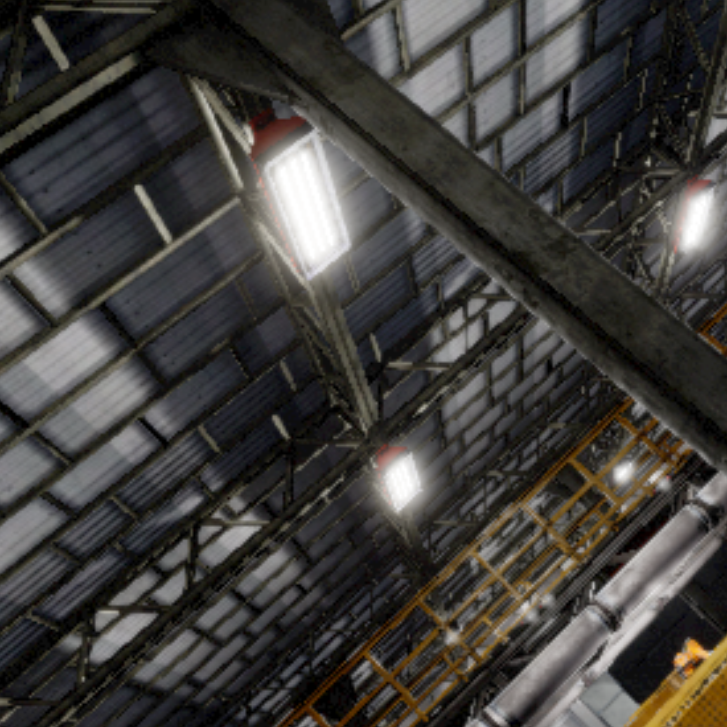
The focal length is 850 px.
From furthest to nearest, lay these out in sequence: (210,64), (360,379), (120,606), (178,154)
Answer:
(120,606) → (360,379) → (178,154) → (210,64)

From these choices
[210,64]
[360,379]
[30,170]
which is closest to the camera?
[210,64]

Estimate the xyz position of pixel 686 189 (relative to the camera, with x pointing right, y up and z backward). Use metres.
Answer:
(6.04, 3.21, -15.77)

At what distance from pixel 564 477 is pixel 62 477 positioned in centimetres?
1289

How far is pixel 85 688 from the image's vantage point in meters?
12.4

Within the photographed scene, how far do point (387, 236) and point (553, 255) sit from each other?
23.6 feet

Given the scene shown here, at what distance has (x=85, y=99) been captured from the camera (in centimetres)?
701

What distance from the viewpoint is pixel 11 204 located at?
8616 millimetres

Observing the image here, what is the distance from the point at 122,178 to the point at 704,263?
720 inches

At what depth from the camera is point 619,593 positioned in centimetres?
1025

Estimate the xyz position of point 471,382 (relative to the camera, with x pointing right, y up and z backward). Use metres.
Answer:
(2.28, -0.44, -17.54)

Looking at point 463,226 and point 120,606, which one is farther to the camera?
point 120,606

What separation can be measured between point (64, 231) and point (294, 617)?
39.9 ft

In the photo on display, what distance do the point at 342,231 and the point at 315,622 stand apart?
13165 millimetres

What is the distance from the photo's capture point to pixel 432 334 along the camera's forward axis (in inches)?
597

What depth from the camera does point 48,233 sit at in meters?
8.93

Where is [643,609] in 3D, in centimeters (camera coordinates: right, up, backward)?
(509, -446, -1436)

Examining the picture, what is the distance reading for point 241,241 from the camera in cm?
1074

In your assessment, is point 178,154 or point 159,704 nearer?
point 178,154

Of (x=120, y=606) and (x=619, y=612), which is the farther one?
(x=120, y=606)

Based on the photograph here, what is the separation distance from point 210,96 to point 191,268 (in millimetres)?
2293

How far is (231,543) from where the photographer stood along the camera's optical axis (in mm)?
14971

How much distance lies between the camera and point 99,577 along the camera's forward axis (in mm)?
12981
